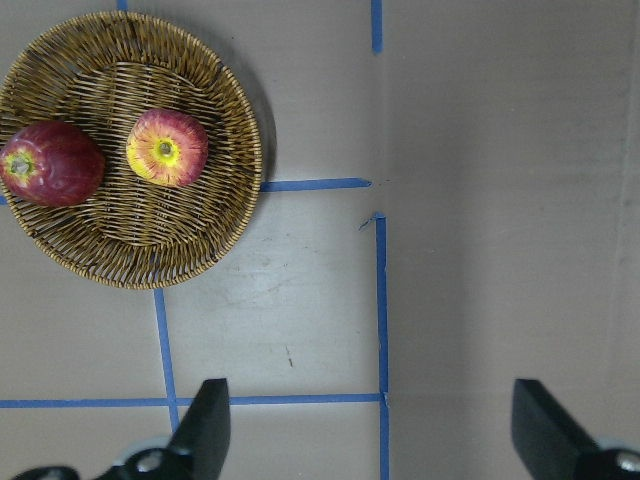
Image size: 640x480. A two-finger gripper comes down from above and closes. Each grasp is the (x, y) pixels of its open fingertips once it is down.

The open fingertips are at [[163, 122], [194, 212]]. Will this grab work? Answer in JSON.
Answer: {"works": false, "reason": "finger_hits_object"}

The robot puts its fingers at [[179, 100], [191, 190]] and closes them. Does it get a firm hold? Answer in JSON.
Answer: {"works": true}

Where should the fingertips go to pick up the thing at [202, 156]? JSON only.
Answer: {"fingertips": [[161, 96], [186, 194]]}

